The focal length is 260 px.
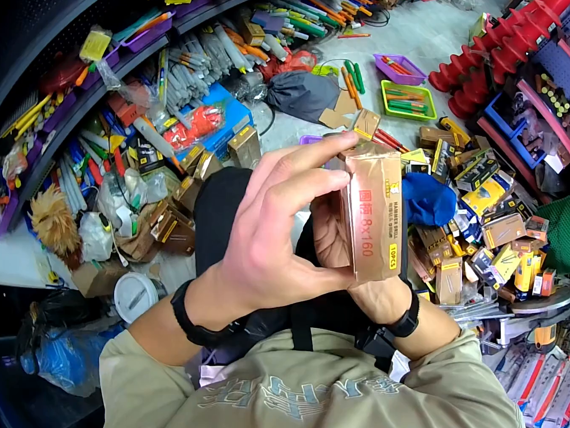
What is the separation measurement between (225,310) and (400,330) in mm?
229

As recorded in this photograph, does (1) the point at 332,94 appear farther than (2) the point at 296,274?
Yes

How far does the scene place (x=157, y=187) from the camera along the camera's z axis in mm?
764

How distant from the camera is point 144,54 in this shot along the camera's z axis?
631mm

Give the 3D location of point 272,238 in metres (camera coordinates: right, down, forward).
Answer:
(-0.007, 0.014, 0.151)

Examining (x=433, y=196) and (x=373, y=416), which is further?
(x=433, y=196)

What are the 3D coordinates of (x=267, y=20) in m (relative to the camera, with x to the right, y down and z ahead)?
(-0.118, -0.820, 0.889)

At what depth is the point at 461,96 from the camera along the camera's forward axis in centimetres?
103.2

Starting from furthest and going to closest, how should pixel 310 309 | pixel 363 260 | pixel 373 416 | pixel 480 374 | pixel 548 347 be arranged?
1. pixel 548 347
2. pixel 310 309
3. pixel 480 374
4. pixel 373 416
5. pixel 363 260

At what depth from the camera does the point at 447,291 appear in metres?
0.805

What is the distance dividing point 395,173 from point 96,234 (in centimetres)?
88.3

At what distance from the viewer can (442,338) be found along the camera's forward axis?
307mm

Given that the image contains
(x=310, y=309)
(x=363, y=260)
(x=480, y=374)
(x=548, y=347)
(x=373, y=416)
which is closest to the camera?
(x=363, y=260)

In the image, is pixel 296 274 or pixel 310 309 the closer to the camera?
pixel 296 274

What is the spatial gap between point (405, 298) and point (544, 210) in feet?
3.848

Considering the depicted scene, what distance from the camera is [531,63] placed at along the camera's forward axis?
2.313 feet

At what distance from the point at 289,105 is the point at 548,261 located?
1378 millimetres

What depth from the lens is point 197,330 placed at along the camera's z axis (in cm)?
23.8

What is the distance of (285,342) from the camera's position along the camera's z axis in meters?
0.411

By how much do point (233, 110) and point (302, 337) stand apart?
0.817 meters

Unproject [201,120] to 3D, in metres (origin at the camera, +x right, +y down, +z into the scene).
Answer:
(-0.318, -0.337, 0.880)

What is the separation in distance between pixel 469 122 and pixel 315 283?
4.599 feet

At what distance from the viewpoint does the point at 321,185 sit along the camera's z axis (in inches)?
5.52
